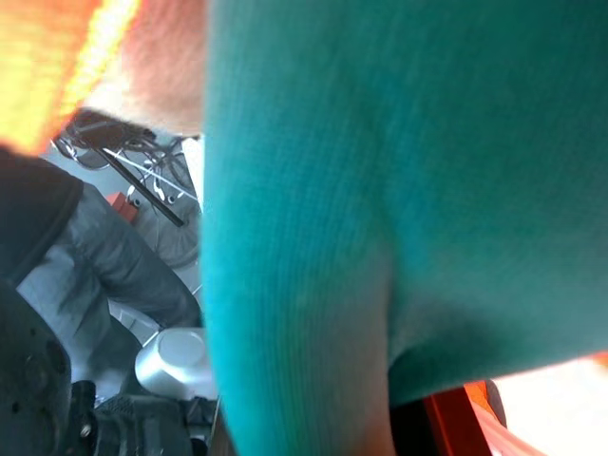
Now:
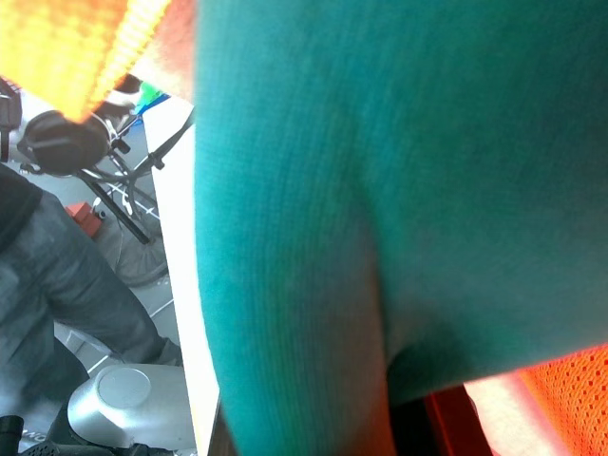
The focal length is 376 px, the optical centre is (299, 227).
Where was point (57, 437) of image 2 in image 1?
[129, 390]
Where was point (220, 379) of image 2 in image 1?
on the gripper
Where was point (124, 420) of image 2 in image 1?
[184, 376]
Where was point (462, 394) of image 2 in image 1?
on the gripper
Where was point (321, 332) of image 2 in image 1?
moved
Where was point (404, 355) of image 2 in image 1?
on the gripper
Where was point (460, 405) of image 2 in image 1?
on the gripper
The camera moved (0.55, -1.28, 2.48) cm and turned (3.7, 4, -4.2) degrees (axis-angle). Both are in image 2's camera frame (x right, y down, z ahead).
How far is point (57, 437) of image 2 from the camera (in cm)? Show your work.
Same point in image 1: (129, 390)
Lens distortion: small
Corrected for the turn = (129, 390) rotated by (-3.7, -4, 4.2) degrees = (77, 411)
Parallax in y = 411 - 437 = -26 px
Pixels from centre = 411 - 227 = 184 px
Depth = (focal length * move down - pixels from centre * move ahead) / parallax = (376 * (-1.28) - 184 * 2.48) / (-26) = (-481.28 - 456.32) / (-26) = -937.6 / (-26) = 36.1 cm
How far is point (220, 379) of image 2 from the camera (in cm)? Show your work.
Same point in image 1: it moves with the camera, so can't triangulate
Depth: about 5.7 cm
